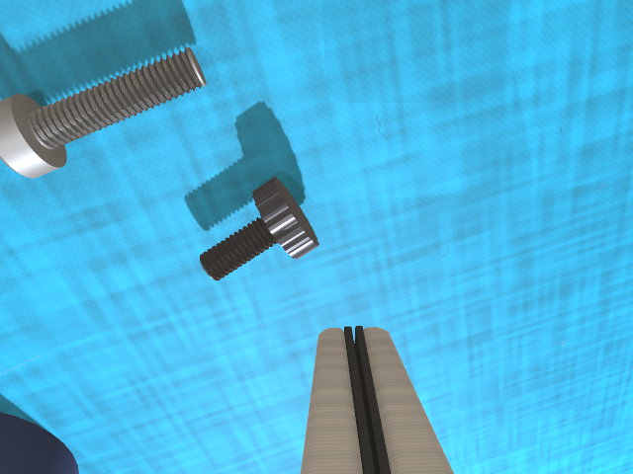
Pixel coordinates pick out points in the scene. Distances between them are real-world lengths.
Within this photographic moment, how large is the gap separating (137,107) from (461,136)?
9.6 centimetres

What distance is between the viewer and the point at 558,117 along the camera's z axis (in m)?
0.150

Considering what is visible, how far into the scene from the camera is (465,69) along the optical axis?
0.135m

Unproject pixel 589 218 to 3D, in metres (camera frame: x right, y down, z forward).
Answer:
(0.104, -0.007, 0.175)

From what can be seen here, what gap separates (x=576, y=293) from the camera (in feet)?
0.641

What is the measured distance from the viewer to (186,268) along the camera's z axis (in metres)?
0.151

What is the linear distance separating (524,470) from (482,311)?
138 millimetres

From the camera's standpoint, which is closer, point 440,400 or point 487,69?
point 487,69

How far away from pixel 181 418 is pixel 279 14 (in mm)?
155

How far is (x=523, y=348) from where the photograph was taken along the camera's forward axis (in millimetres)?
207

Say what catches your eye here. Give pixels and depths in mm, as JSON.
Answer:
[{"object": "bolt", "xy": [258, 236], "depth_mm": 133}]

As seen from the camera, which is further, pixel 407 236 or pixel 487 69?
pixel 407 236

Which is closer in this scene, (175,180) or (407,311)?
(175,180)

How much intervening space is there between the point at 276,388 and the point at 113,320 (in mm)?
71

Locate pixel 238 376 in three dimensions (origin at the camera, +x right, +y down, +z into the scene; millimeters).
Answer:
(-31, 55, 181)

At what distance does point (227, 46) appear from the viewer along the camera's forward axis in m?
0.120

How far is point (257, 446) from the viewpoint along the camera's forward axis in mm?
206

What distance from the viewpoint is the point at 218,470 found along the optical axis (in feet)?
0.685
